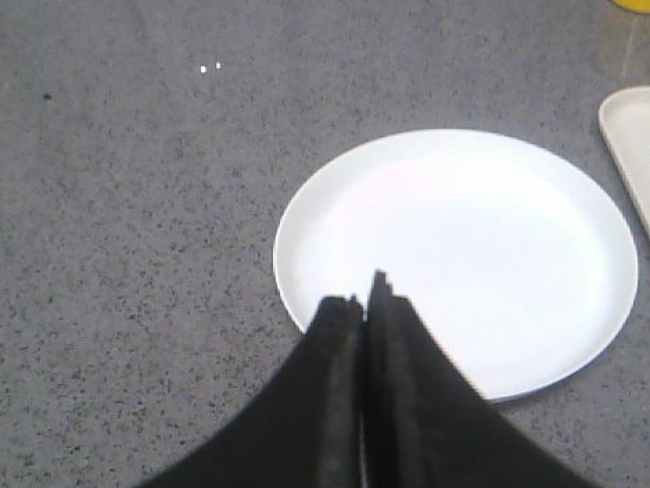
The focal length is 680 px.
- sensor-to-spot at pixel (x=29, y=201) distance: 17.3 inches
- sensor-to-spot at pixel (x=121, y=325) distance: 14.4 inches
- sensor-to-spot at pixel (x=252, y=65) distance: 20.8 inches
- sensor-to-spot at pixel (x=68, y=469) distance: 12.4 inches
